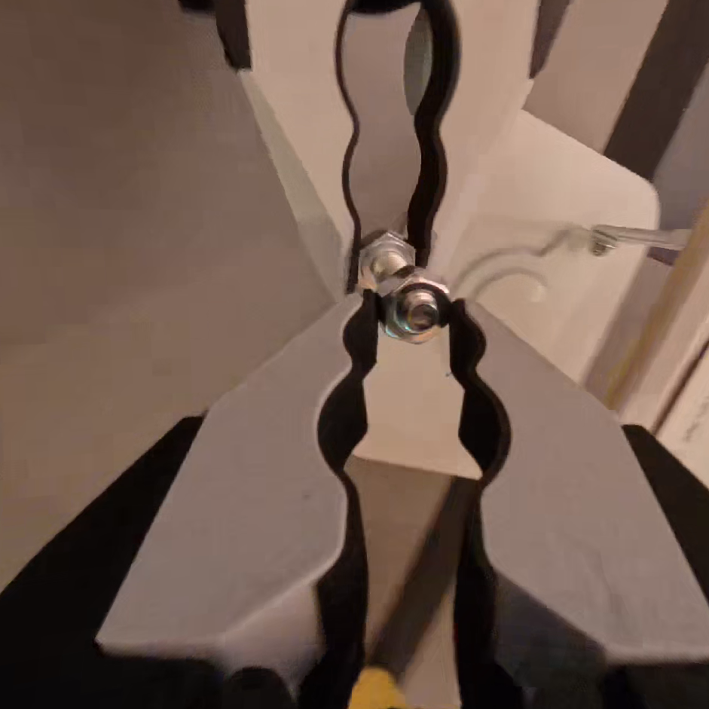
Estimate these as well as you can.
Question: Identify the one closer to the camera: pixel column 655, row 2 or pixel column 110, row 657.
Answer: Pixel column 110, row 657.

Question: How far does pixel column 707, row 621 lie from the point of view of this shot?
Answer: 6.2 cm.

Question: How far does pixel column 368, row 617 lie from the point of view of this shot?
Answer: 44.4 cm.

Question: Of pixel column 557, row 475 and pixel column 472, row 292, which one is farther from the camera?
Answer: Pixel column 472, row 292.

